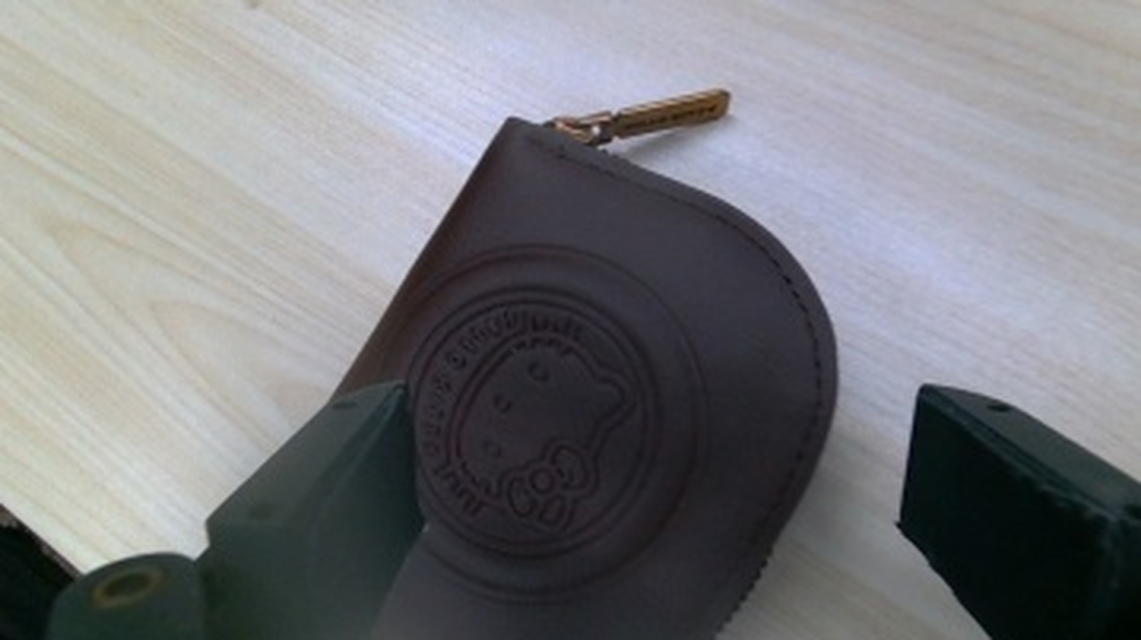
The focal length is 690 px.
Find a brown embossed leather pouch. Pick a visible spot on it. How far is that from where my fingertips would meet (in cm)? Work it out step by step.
Where the fingertips would meet: at (652, 419), depth ≈ 11.2 cm
Brown embossed leather pouch: at (606, 331), depth ≈ 12.3 cm
Ahead = object depth - fingertip depth = 12.3 - 11.2 = 1.1 cm
Right of the fingertips ≈ -0.7 cm
Down from the fingertips ≈ -1.5 cm
Total distance = sqrt(ahead^2 + right^2 + down^2) = sqrt(1.1^2 + (-0.7)^2 + (-1.5)^2) = 2.0 cm
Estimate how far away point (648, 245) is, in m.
0.122
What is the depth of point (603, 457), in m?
0.123
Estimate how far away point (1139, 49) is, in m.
0.129
